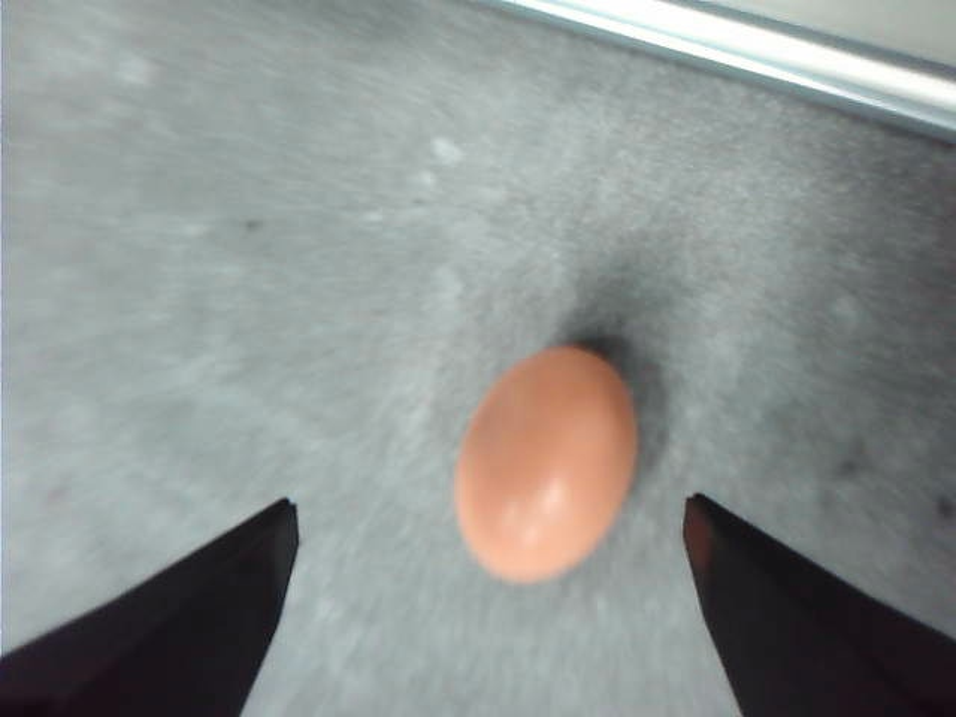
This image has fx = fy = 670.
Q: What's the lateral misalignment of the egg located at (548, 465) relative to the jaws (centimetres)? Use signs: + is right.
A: 1.3
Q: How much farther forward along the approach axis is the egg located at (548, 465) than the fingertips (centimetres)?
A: 3.3
